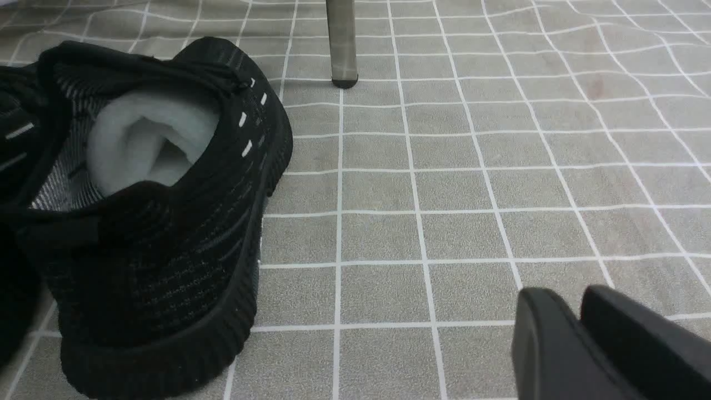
- the surface at x=592, y=260 depth: 293 millimetres.
- direct distance the surface at x=592, y=260–the surface at x=139, y=376: 244 millimetres.
- estimated depth of the surface at x=255, y=50: 510 millimetres.
- deeper of the surface at x=101, y=123 and the surface at x=139, y=376: The surface at x=101, y=123.
- viewer distance to the surface at x=126, y=135: 272 millimetres.
- distance from camera to the surface at x=115, y=359: 214 millimetres.
